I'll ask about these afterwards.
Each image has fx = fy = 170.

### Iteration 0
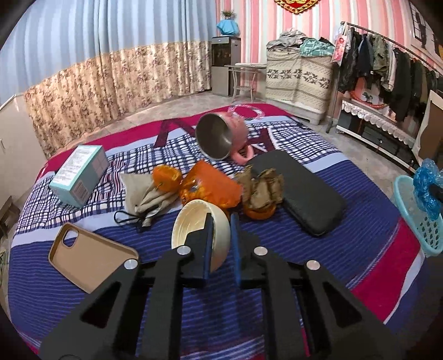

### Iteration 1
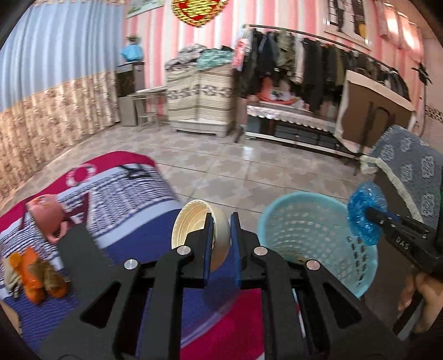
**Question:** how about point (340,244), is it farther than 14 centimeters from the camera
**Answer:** yes

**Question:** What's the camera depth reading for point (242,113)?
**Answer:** 200.7 centimeters

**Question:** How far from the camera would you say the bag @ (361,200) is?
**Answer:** 18.5 centimeters

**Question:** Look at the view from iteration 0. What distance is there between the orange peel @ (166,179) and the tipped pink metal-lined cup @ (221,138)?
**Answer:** 13.1 centimeters

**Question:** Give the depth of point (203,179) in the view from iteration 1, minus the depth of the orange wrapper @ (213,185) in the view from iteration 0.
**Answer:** 104.5 centimeters

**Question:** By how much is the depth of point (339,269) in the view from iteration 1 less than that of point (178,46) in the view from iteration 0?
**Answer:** 165.6 centimeters

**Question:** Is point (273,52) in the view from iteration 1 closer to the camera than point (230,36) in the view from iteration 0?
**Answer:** yes

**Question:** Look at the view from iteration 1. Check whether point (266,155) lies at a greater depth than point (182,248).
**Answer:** yes

